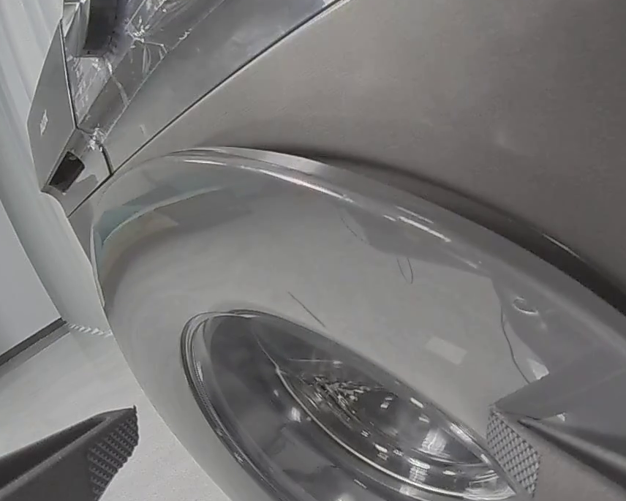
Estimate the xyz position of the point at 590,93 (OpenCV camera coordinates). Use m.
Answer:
(0.062, -0.034, 0.069)

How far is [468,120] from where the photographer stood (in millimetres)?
90

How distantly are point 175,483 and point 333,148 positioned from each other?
113.2 cm

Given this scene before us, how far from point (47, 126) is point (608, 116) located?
1.171ft

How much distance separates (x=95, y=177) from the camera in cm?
23.8

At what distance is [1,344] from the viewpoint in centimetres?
302.6

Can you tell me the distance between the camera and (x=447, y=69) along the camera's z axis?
0.09 metres

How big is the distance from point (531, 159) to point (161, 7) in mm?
138

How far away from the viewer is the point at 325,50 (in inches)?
4.00

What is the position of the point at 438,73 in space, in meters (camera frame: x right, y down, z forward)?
(0.032, -0.045, 0.088)

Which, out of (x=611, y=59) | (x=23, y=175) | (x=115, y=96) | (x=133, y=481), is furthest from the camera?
(x=23, y=175)

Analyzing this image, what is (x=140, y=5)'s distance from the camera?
12.9 cm

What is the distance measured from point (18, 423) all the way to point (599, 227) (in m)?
2.48

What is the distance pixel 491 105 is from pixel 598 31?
0.101 ft

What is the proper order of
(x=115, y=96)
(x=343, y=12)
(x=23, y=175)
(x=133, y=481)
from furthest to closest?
(x=23, y=175), (x=133, y=481), (x=115, y=96), (x=343, y=12)

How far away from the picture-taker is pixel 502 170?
9.1 centimetres

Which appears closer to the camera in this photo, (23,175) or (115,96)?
(115,96)

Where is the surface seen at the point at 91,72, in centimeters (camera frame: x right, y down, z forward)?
(-12.2, -9.6, 17.6)

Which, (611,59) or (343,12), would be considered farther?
(343,12)

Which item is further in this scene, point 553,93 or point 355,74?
point 355,74

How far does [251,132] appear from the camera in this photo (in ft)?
0.44

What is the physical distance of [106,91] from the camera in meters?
0.17
